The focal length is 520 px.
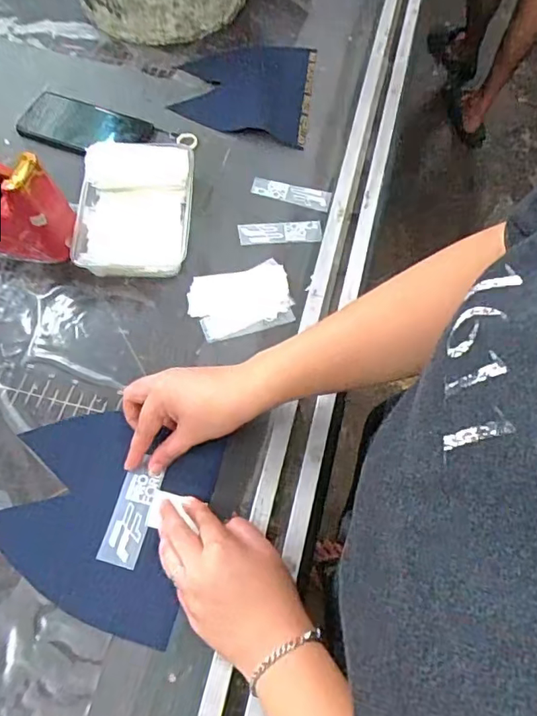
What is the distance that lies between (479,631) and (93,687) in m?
0.364

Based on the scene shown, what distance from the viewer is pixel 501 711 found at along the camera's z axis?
0.463 ft

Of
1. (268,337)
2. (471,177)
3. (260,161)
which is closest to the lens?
(268,337)

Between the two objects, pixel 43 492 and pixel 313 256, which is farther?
pixel 313 256

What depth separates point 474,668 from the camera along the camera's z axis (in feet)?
0.505

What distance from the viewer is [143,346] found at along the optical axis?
0.533 meters

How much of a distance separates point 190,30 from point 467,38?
185.9 centimetres

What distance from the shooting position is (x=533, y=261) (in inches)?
8.21

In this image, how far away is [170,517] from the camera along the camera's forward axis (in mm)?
438

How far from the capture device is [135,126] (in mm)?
644

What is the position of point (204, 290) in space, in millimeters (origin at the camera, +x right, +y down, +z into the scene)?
(-69, -72, 556)

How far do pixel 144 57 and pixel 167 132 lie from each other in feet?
0.466

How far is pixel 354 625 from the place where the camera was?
0.750 feet

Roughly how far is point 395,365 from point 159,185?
1.191ft

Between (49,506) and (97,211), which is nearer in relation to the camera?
(49,506)

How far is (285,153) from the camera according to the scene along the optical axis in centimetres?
65.6

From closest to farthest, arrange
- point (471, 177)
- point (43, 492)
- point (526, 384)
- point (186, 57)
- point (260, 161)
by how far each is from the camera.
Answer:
1. point (526, 384)
2. point (43, 492)
3. point (260, 161)
4. point (186, 57)
5. point (471, 177)

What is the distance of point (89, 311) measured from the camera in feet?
1.799

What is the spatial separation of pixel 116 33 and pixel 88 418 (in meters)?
0.554

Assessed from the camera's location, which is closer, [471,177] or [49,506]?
[49,506]

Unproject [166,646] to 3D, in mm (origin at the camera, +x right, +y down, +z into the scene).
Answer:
(-83, 233, 418)

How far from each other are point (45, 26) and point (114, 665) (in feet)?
2.629

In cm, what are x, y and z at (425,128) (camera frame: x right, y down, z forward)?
(56.4, -82.3, 185.8)
